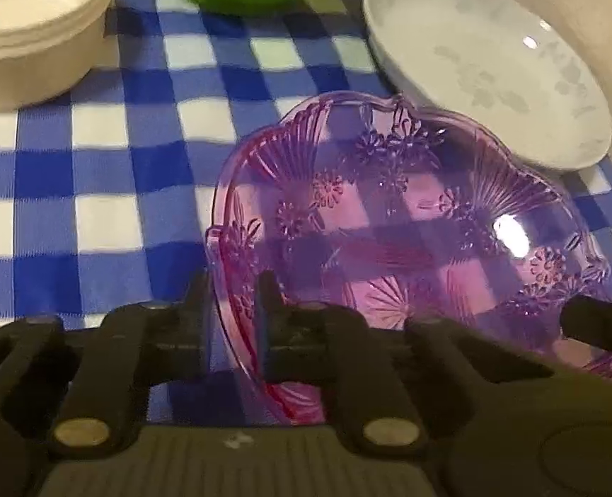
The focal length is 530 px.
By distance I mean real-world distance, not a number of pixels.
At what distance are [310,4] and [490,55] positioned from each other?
0.146 metres

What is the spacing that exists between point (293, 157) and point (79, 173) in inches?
3.84

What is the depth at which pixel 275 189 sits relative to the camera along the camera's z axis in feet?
0.687

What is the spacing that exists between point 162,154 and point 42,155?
5.8cm

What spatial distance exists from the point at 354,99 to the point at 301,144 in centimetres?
3.3

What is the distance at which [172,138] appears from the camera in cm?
24.9

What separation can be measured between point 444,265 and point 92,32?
0.202 meters

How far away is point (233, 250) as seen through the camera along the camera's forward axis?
7.20 inches

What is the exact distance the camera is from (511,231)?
0.780ft

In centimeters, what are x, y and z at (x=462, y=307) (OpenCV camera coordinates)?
(7.0, 2.8, 22.8)

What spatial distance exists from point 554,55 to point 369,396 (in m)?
0.402

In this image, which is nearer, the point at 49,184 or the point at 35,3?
the point at 49,184

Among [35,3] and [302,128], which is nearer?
[302,128]

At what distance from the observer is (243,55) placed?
0.297 metres

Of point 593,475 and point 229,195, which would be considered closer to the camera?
point 593,475

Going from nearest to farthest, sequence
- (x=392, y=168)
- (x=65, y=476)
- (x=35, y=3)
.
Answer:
(x=65, y=476) → (x=392, y=168) → (x=35, y=3)

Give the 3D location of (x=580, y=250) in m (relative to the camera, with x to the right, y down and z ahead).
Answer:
(0.124, 0.006, 0.215)

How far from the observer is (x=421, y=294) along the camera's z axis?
0.750 ft

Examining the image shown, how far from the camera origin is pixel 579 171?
0.348 metres

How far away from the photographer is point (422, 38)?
1.152 feet

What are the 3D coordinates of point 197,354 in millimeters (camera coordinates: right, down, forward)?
(-20, 20, 96)

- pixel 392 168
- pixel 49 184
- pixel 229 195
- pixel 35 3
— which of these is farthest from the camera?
pixel 35 3

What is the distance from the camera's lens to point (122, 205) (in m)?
0.221
